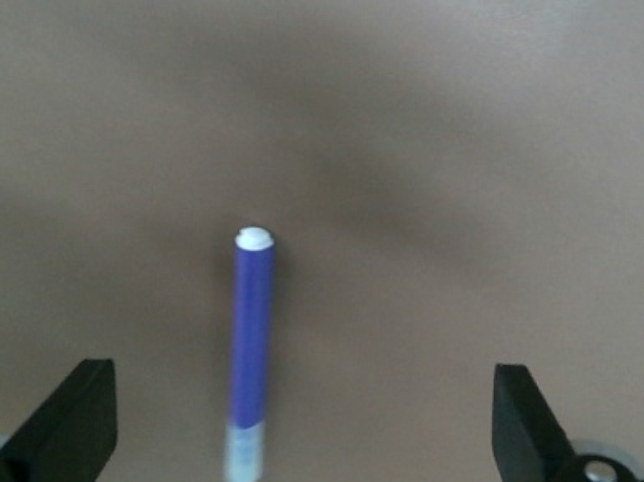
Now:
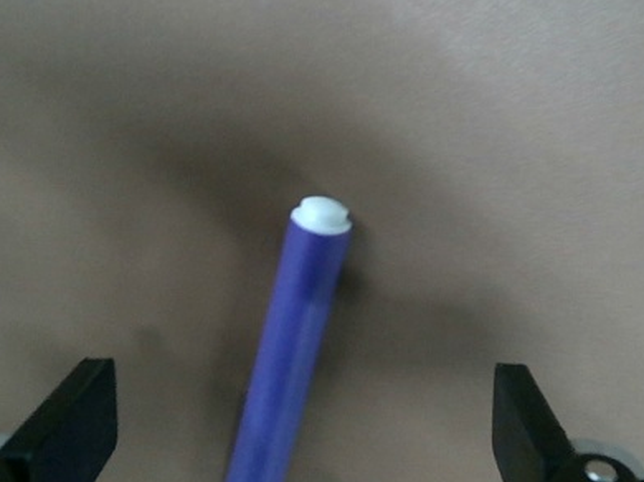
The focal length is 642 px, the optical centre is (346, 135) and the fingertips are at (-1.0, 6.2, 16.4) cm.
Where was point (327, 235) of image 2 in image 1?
[259, 250]
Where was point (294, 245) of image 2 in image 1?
[240, 260]
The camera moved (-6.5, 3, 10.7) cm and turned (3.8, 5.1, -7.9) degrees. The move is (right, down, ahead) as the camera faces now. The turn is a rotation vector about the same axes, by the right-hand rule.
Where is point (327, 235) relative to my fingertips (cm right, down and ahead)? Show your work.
Same point in image 1: (259, 250)
Lens distortion: small
Without the rotation = (259, 250) rotated by (-3.8, -5.1, 7.9) degrees = (180, 279)
Disparity in x = 180 - 327 = -147 px
Pixels from centre = 180 - 346 = -166 px
Depth = (focal length * move right - pixels from centre * move ahead) / disparity = (642 * (-6.5) - (-166) * 10.7) / (-147) = (-4173 - (-1776.2)) / (-147) = -2396.8 / (-147) = 16.3 cm
Right of the camera = (x - centre x) * depth / focal length = (327 - 346) * 16.3 / 642 = -0.5 cm
Down from the camera = (y - centre y) * depth / focal length = (235 - 135) * 16.3 / 642 = 2.5 cm
From the fingertips = (right, down, depth) - fingertips = (-0.5, 2.5, 16.3) - (-1.0, 6.2, 16.4) = (0.5, -3.7, -0.1) cm
If I closed now, would that point be between the fingertips? no
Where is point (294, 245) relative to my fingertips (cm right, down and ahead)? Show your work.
Same point in image 1: (240, 260)
Lens distortion: small
Without the rotation = (240, 260) rotated by (-3.8, -5.1, 7.9) degrees = (158, 287)
Disparity in x = 158 - 294 = -136 px
Pixels from centre = 158 - 346 = -188 px
Depth = (focal length * move right - pixels from centre * move ahead) / disparity = (642 * (-6.5) - (-188) * 10.7) / (-136) = (-4173 - (-2011.6)) / (-136) = -2161.4 / (-136) = 15.9 cm
Right of the camera = (x - centre x) * depth / focal length = (294 - 346) * 15.9 / 642 = -1.3 cm
Down from the camera = (y - centre y) * depth / focal length = (245 - 135) * 15.9 / 642 = 2.7 cm
From the fingertips = (right, down, depth) - fingertips = (-1.3, 2.7, 15.9) - (-1.0, 6.2, 16.4) = (-0.3, -3.5, -0.5) cm
If I closed now, would that point be between the fingertips? no
